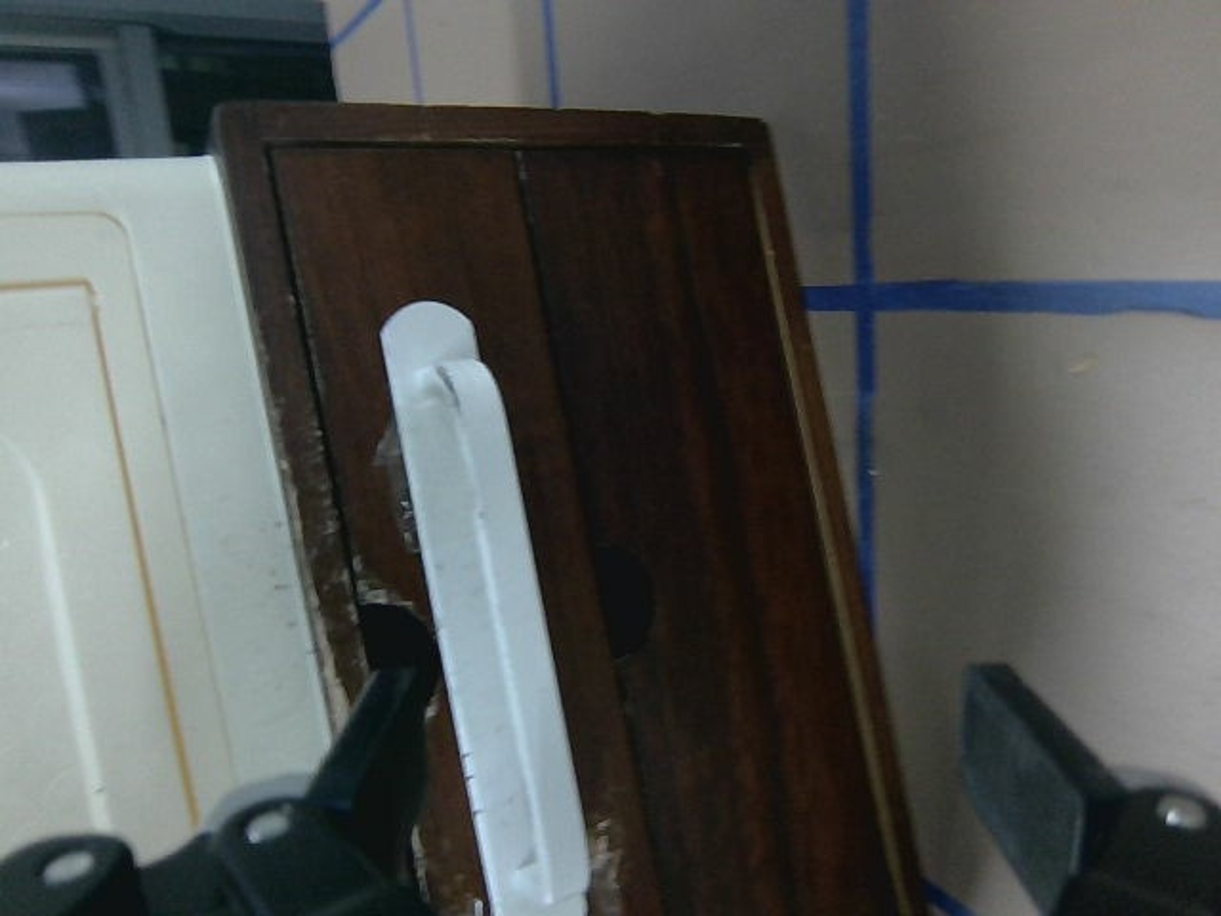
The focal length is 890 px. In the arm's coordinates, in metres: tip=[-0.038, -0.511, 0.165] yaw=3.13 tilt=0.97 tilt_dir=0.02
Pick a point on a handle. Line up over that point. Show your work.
Handle: at (451, 420)
Going straight down, the gripper lands at: (1171, 508)
Error right in the image ~ -0.133 m
Error up in the image ~ 0.023 m
Image right, in the arm's axes = (cos(yaw), sin(yaw)) = (cos(3.13), sin(3.13)) = (-1.000, 0.012)
Image up, in the arm's axes = (-sin(yaw), cos(yaw)) = (-0.012, -1.000)
Move = error right * image right + error up * image up = -0.133 * (-1.000, 0.012) + 0.023 * (-0.012, -1.000) = (0.133, -0.025) m
Target = tip + move = (-0.038, -0.511) + (0.133, -0.025) = (0.095, -0.536) m
Distance to move = sqrt(0.133**2 + (-0.025)**2) = 0.135 m
Lined up already (within 0.02 m)? 0.135 >= 0.02, so no
